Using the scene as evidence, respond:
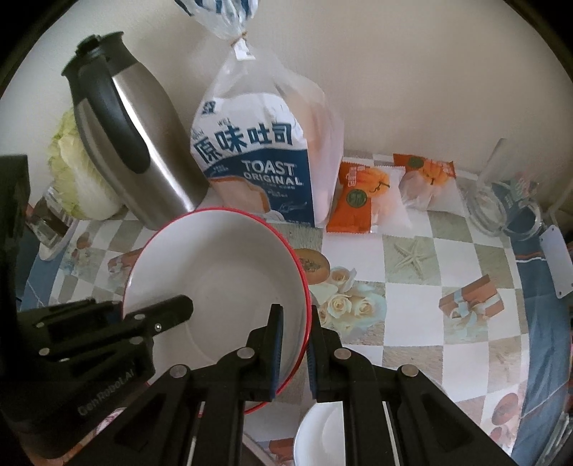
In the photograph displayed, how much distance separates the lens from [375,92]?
213 mm

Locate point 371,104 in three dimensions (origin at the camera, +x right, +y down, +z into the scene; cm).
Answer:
(10.9, -19.7, 23.0)

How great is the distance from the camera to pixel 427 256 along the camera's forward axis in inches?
8.24

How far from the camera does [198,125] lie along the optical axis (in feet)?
0.493

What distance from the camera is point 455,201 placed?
0.212 m

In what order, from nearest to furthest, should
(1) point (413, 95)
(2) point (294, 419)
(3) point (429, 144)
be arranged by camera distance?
(2) point (294, 419), (1) point (413, 95), (3) point (429, 144)

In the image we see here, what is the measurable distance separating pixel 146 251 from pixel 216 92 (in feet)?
0.444

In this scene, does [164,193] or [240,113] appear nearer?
[240,113]

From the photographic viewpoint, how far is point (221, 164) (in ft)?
0.603

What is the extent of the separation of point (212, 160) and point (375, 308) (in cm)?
20.4

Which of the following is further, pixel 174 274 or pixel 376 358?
pixel 376 358

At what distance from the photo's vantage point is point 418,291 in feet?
0.632

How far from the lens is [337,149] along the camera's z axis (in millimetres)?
195

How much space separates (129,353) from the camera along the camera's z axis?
6.6 cm

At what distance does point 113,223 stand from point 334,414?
16.62 inches

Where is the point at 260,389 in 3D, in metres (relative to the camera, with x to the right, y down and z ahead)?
(-0.010, 0.046, 0.064)

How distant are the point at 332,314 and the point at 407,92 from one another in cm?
28.8

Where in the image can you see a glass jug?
[501, 208]
